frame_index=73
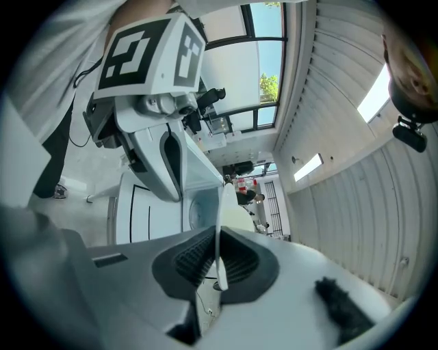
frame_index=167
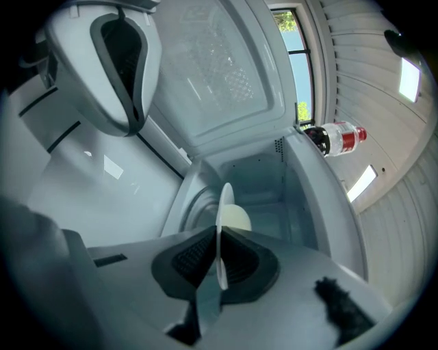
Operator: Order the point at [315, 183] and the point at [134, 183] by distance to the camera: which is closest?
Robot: The point at [315, 183]
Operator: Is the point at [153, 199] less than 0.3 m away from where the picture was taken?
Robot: Yes
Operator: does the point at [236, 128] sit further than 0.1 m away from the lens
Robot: Yes
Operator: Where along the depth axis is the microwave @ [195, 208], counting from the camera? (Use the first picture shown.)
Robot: Roughly 0.59 m
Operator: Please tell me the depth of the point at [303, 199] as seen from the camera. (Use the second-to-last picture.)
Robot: Roughly 2.31 m
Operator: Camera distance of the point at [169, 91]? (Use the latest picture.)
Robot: Roughly 0.13 m
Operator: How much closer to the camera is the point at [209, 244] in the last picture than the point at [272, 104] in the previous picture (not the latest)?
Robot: 2.26 m
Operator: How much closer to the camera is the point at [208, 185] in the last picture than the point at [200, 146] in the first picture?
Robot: 2.56 m
